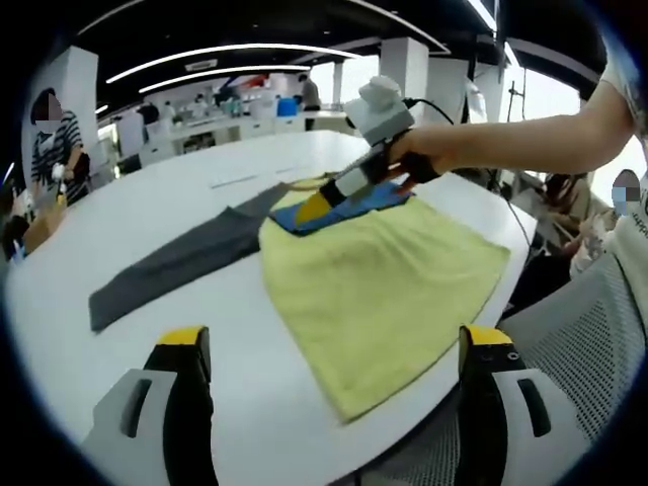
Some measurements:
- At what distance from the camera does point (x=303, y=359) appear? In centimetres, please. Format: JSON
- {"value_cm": 16.7}
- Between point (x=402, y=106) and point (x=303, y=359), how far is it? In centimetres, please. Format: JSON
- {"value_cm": 27.3}
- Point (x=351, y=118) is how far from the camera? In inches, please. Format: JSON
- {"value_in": 8.5}
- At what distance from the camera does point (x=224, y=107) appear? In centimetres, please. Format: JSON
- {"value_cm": 433.7}
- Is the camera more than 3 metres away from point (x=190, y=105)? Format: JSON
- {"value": true}
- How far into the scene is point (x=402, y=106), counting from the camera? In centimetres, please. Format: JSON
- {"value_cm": 19.6}
